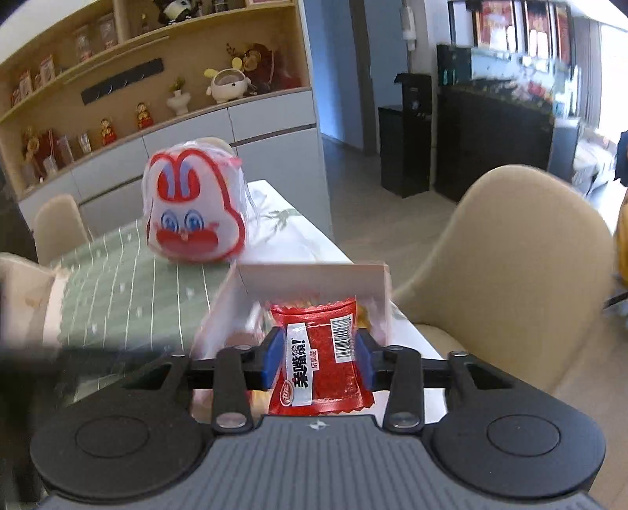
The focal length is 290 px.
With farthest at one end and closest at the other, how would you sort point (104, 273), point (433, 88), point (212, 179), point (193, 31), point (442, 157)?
point (442, 157) > point (433, 88) > point (193, 31) > point (104, 273) > point (212, 179)

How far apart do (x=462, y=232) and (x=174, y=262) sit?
0.592m

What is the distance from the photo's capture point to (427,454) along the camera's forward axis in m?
0.045

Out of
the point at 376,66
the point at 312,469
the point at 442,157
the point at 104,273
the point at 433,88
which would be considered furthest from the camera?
the point at 376,66

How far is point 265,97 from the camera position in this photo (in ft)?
3.951

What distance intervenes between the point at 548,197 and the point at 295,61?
132.3 cm

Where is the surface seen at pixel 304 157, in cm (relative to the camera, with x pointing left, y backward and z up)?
(6.9, -143.7, 55.4)

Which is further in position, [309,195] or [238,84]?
[309,195]

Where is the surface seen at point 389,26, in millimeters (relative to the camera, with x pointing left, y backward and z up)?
(-647, -1925, 2160)

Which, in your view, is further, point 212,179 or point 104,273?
point 104,273

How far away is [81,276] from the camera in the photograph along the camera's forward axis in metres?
0.523

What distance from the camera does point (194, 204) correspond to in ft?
1.387

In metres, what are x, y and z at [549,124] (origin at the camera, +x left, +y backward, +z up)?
(-1.257, -1.072, 0.766)

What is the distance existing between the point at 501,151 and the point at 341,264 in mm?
1775

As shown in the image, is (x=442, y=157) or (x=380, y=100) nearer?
(x=442, y=157)

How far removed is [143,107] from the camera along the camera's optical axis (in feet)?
3.801

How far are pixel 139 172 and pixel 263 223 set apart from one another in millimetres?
1007

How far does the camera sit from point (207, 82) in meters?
1.237

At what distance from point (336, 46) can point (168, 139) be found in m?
2.403

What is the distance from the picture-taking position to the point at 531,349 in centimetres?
40.9

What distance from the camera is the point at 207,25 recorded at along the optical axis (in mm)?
1006

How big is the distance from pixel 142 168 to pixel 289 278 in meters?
1.210

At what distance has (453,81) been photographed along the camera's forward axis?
1.609 m
